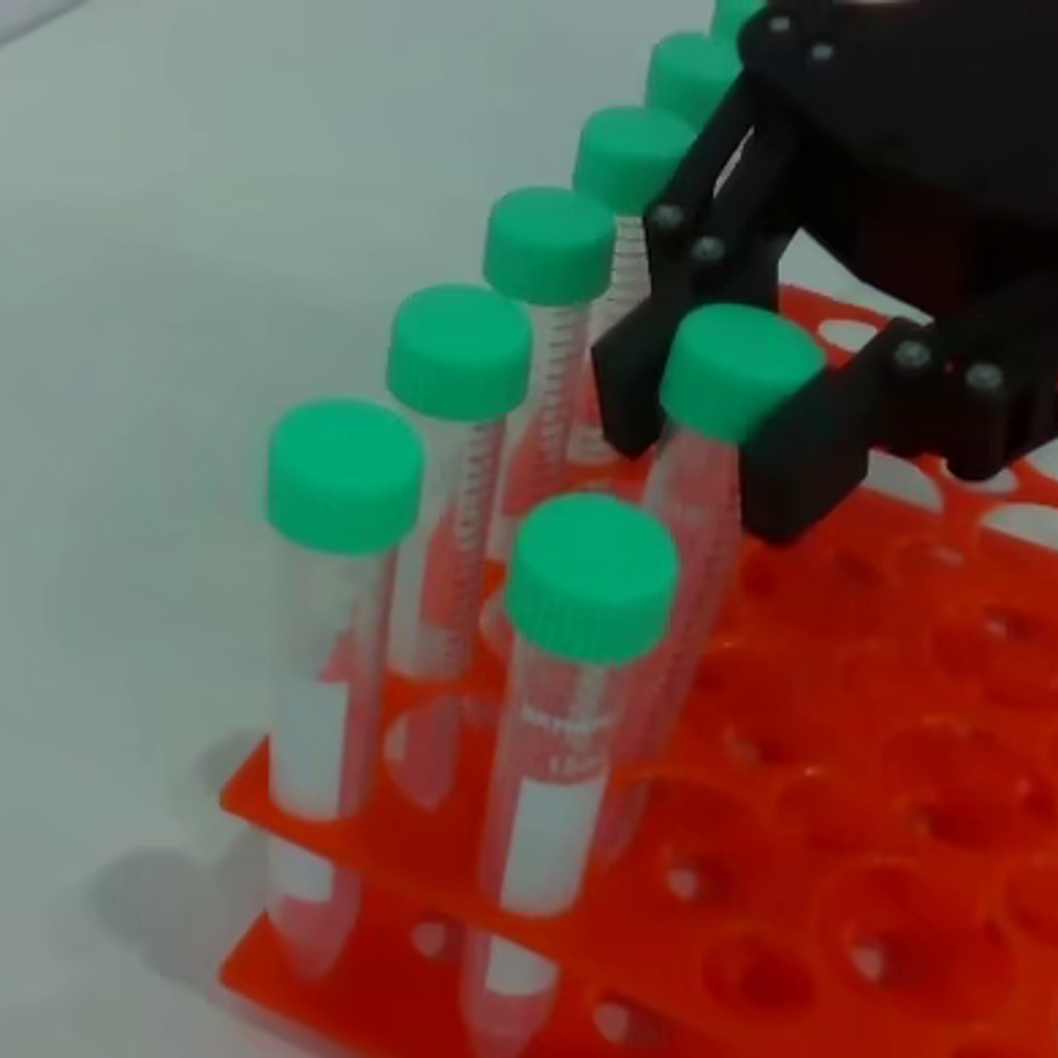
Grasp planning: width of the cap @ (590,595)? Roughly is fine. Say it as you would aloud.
two centimetres
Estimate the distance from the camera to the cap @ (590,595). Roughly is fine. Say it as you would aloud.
twenty centimetres
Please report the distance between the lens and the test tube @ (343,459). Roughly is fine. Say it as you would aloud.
twenty-one centimetres
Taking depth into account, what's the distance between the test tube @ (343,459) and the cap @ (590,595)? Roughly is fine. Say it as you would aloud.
four centimetres
